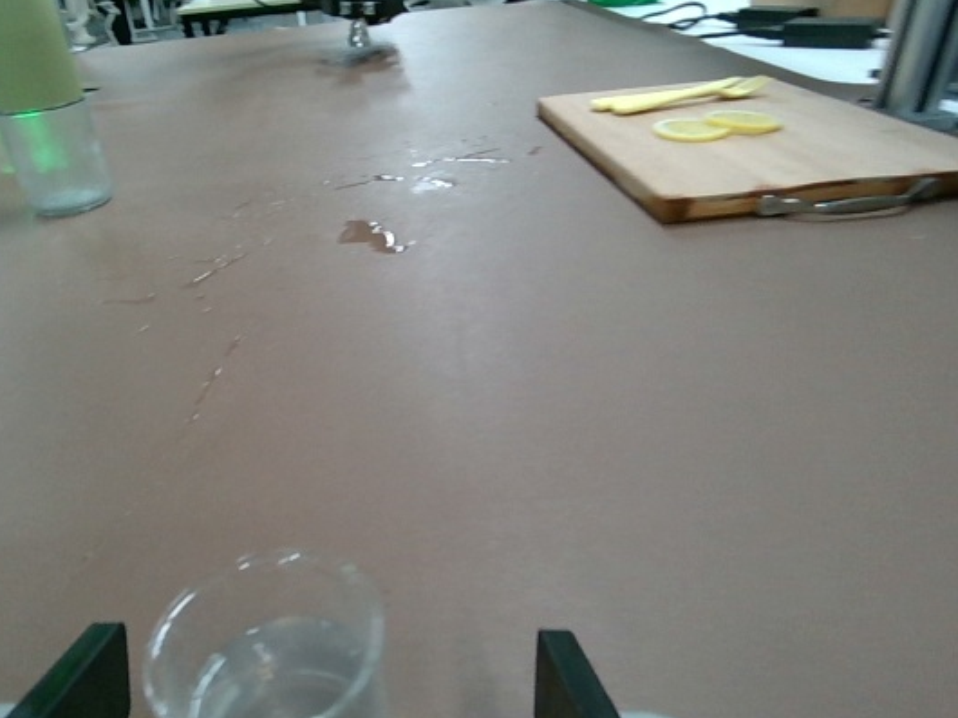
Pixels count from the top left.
Moving straight along its axis, the tool tip reaches the level of the cup @ 275,693 after 0.8 inches.
In the end effector frame, the vertical misalignment between the approach axis and the cup @ 275,693 is 1.0 inches down.
With respect to the fingers, the cup @ 275,693 is located on the left.
